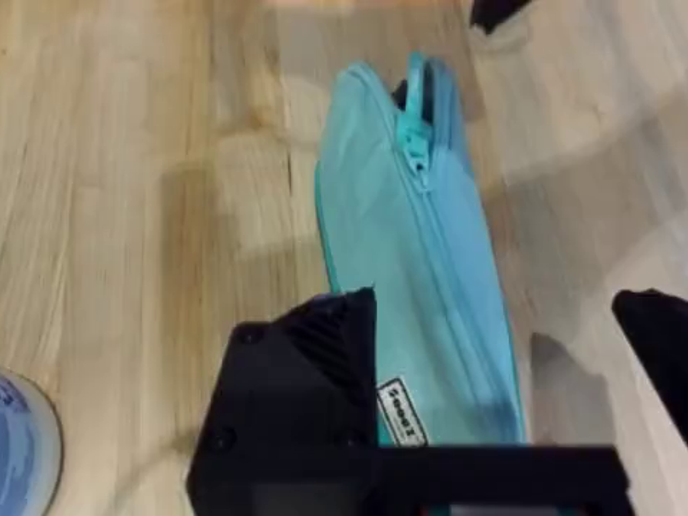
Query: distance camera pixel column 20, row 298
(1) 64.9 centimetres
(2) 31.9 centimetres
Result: 2
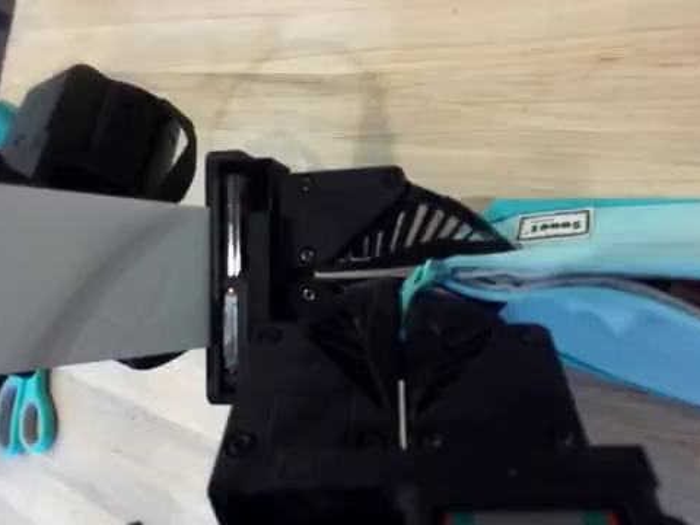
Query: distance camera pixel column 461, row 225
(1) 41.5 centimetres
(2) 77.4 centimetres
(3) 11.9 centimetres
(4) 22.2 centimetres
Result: 4
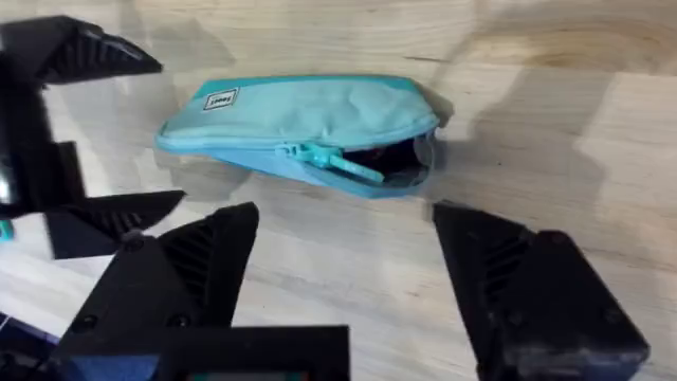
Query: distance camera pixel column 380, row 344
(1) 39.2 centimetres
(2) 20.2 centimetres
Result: 1
